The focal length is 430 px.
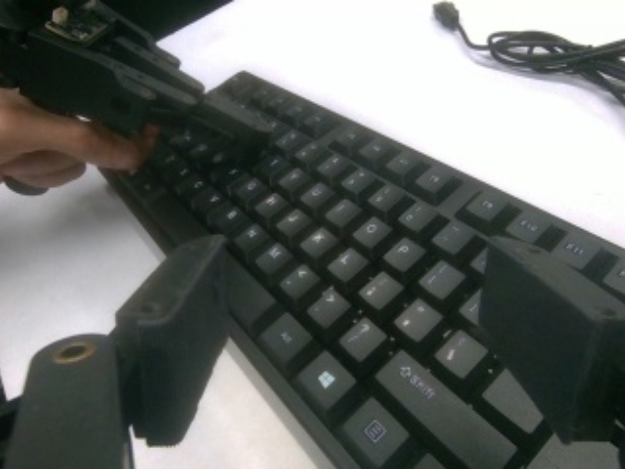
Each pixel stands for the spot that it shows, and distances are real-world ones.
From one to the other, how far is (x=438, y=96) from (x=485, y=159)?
6.9cm

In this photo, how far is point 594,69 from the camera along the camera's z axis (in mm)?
244

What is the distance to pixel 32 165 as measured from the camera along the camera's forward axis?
9.10 inches

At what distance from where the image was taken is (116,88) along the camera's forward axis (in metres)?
0.191

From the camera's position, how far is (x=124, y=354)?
67mm

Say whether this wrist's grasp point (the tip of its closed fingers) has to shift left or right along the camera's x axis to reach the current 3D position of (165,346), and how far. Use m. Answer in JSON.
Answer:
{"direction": "left", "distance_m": 0.033}

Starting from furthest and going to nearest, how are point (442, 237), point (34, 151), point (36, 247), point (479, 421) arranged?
point (36, 247)
point (34, 151)
point (442, 237)
point (479, 421)

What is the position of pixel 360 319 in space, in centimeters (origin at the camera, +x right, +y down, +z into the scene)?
(1.8, 3.3, 16.3)

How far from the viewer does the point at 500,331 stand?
0.293 feet

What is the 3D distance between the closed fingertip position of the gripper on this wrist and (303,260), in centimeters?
7.9

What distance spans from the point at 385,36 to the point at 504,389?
0.302m

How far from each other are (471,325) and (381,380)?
37mm

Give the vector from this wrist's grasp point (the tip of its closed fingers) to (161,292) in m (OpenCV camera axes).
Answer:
(-0.036, 0.003, -0.039)

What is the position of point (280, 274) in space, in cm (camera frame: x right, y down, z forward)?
(-1.4, 1.7, 18.5)

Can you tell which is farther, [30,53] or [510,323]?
[30,53]

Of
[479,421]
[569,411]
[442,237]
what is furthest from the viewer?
[442,237]

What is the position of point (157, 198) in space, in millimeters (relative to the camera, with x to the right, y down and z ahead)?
(-88, -21, 242)

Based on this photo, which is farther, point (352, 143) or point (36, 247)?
point (36, 247)

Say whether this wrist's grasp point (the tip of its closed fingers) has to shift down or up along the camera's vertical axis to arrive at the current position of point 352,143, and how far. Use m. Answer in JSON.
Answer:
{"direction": "up", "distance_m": 0.055}

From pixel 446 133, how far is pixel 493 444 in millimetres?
178

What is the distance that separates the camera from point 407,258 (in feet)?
0.561

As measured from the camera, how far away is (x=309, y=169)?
22.6 cm

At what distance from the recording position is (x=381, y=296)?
0.163 metres

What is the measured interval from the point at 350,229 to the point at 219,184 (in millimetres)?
86

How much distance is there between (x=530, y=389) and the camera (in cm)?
8.0

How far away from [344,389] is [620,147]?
188mm

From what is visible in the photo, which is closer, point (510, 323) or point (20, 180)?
point (510, 323)
